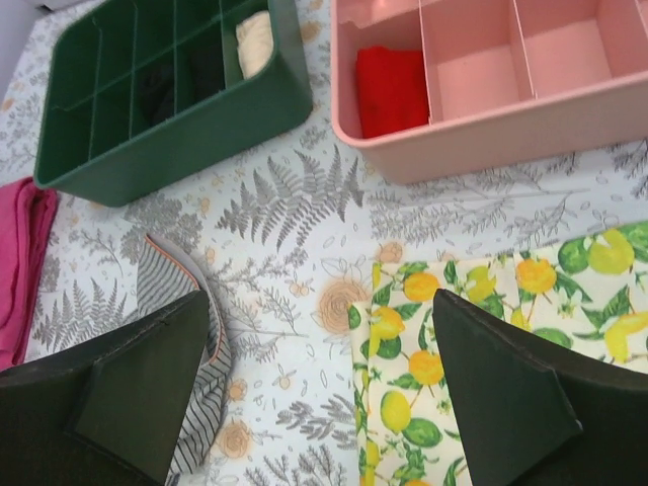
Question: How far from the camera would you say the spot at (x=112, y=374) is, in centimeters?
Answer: around 8.2cm

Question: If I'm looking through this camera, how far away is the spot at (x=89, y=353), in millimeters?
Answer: around 85mm

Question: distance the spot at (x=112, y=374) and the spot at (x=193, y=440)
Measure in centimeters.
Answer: around 27.8cm

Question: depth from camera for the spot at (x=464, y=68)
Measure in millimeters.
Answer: around 318mm

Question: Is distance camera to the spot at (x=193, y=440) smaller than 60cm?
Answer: yes

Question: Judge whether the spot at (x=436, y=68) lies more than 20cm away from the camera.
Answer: yes

